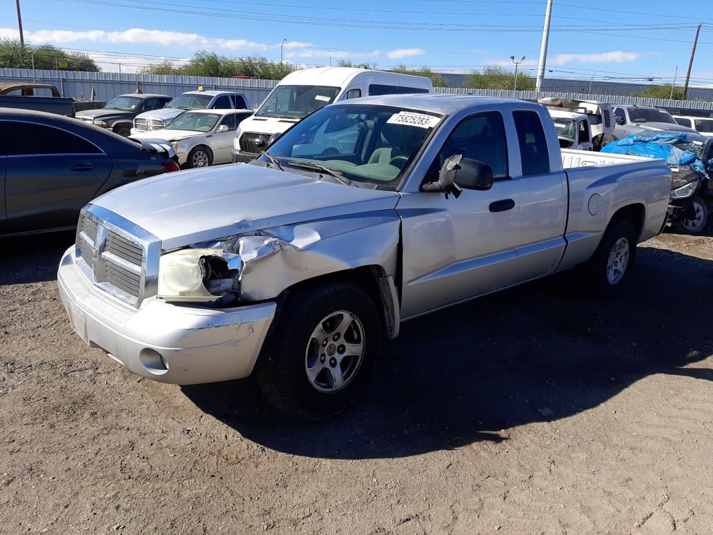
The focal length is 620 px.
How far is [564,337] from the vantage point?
211 inches

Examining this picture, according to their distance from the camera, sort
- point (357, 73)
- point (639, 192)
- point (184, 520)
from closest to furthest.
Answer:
point (184, 520), point (639, 192), point (357, 73)

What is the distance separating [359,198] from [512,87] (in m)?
58.2

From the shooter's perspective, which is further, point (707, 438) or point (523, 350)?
point (523, 350)

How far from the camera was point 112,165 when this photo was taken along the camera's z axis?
6996mm

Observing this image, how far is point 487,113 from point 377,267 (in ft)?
5.71

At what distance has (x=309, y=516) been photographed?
2.97 metres

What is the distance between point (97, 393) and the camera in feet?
13.0

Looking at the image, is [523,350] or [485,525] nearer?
[485,525]

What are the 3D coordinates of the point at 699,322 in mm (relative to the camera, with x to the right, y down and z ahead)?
(3344, 535, 6031)

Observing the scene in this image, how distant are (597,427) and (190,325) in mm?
2616

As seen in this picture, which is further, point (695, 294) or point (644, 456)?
point (695, 294)

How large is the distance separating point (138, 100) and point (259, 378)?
60.5ft

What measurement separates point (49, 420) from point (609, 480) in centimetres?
321

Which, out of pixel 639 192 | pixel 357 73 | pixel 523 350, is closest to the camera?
pixel 523 350

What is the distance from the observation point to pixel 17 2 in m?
46.3

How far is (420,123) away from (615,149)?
28.1 feet

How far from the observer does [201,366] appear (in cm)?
317

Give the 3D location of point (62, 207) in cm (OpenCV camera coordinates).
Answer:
(-315, -64, 662)

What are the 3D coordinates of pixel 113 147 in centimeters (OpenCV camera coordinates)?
(-278, -137, 709)

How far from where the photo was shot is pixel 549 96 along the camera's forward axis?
142 feet

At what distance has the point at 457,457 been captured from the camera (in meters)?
3.51

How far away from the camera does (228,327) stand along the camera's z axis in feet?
10.2
